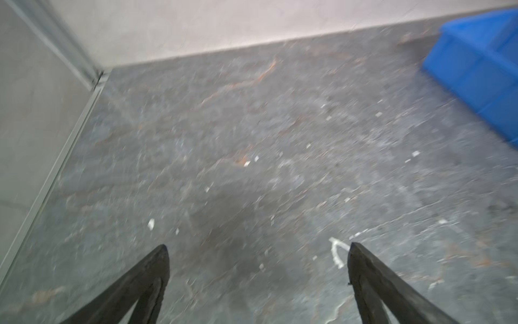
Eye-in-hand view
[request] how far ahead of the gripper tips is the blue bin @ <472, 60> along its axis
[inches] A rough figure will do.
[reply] about 8 in
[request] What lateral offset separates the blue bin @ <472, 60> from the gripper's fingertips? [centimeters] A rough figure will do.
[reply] right: 29 cm
